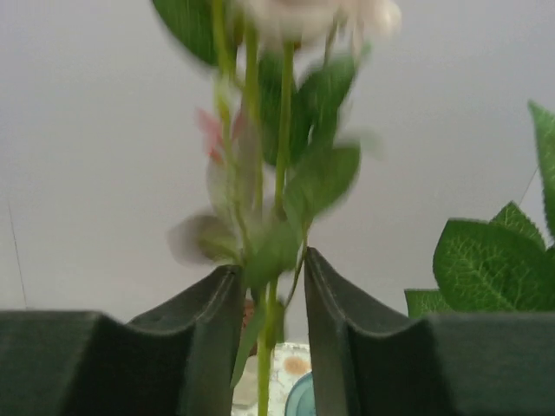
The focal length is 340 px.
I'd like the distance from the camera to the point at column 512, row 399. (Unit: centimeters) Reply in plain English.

That's 2.9 cm.

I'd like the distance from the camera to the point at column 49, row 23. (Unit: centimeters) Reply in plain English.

That's 43.0 cm.

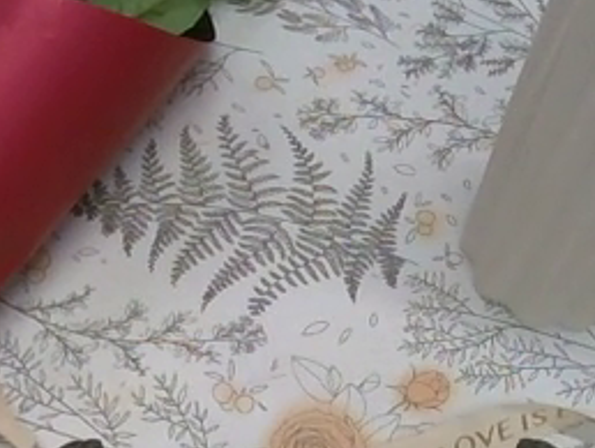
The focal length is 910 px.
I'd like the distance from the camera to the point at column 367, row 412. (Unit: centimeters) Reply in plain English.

That's 38.0 cm.

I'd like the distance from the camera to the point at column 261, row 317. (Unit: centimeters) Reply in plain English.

That's 39.9 cm.

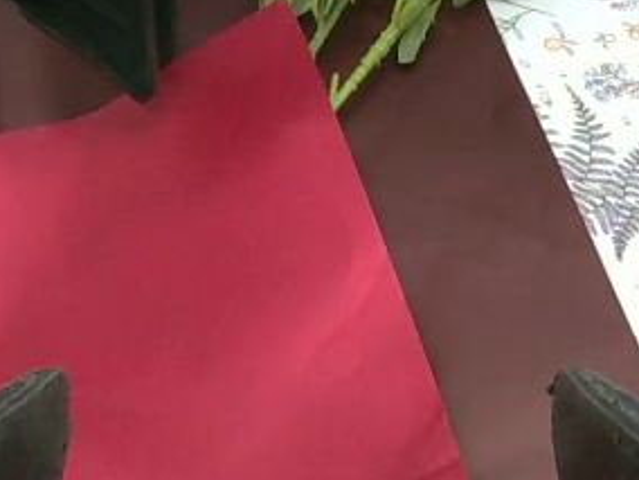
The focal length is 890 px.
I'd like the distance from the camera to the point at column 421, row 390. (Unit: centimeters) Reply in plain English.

That's 37.0 cm.

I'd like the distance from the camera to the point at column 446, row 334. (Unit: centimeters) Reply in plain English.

That's 38.3 cm.

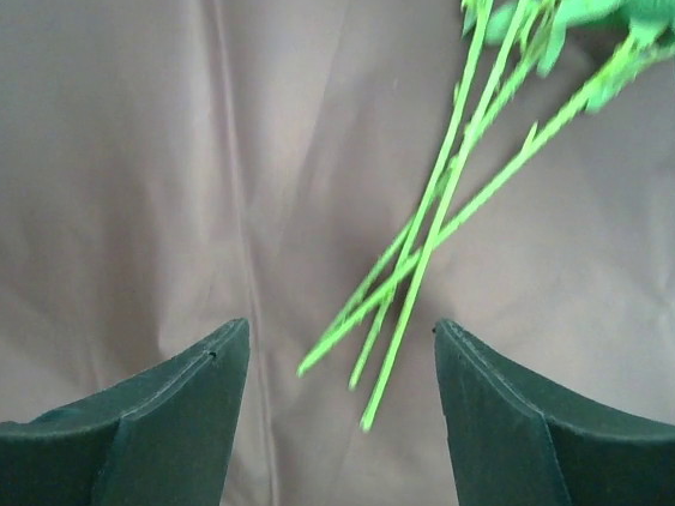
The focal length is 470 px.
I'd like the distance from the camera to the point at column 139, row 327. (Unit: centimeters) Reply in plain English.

That's 30.8 cm.

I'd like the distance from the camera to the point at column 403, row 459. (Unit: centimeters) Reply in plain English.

That's 28.7 cm.

